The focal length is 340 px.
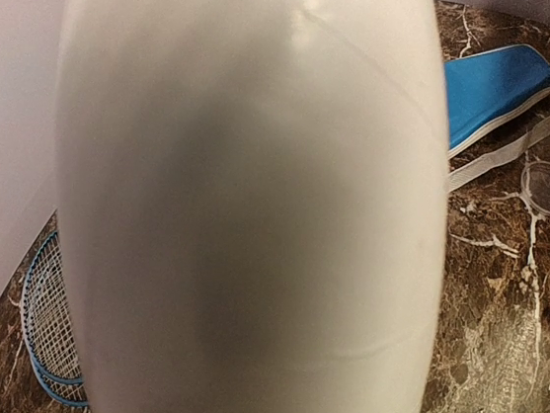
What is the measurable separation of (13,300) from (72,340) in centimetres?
17.5

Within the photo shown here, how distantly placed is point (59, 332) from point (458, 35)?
0.708 metres

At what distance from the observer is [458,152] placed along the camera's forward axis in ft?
1.026

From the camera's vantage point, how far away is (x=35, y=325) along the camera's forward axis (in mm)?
346

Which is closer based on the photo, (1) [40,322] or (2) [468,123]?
(2) [468,123]

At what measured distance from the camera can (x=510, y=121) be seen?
0.333 meters

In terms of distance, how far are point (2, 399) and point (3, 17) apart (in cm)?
54.6

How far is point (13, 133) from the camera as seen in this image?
39.9 cm

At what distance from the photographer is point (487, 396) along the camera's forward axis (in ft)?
0.668

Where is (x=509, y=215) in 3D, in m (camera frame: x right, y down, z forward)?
(0.229, 0.007, 0.278)

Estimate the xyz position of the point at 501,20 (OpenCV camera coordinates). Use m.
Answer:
(0.400, -0.326, 0.443)

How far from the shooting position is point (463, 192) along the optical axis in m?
0.306

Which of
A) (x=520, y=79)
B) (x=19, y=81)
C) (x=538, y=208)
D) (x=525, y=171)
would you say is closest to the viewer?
(x=538, y=208)

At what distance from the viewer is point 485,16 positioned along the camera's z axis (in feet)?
1.500

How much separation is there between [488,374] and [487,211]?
152mm

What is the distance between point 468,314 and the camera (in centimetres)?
24.5

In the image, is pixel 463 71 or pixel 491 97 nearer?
pixel 491 97

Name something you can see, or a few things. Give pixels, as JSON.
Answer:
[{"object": "tube", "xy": [250, 218]}]
